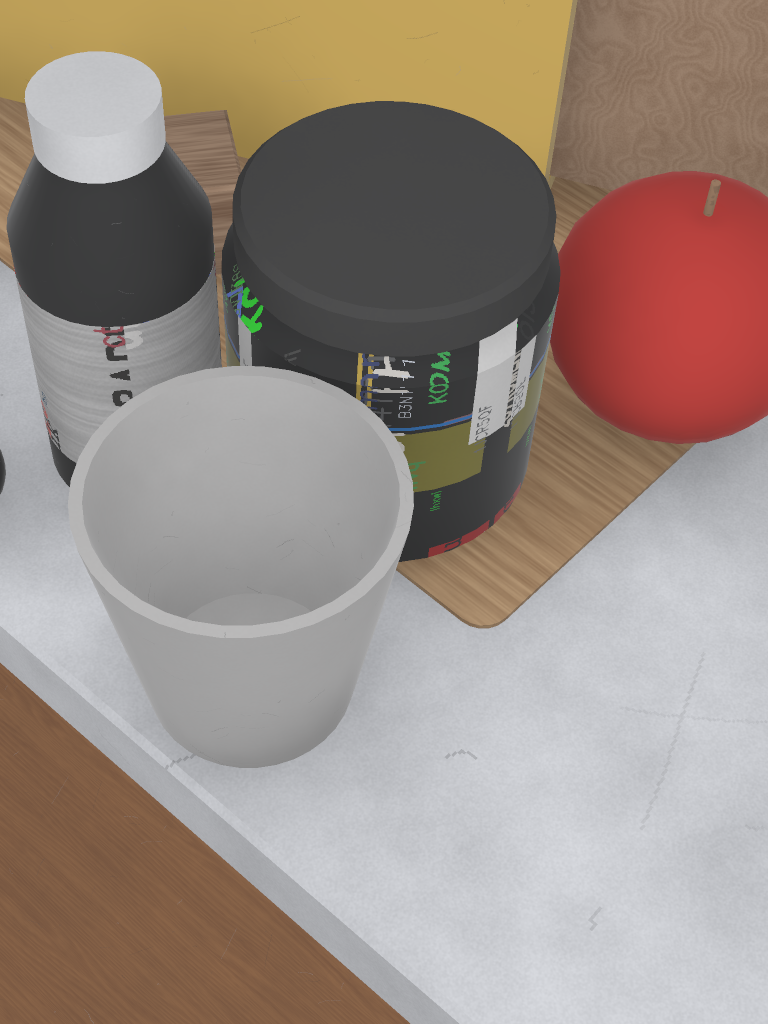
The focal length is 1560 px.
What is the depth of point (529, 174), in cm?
37.4
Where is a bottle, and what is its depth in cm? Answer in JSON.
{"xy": [108, 247], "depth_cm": 35.6}
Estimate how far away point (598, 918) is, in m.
0.363
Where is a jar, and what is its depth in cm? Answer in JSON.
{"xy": [404, 292], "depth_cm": 34.8}
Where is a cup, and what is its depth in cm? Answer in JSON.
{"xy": [243, 546], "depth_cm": 39.7}
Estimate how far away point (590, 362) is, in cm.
41.4
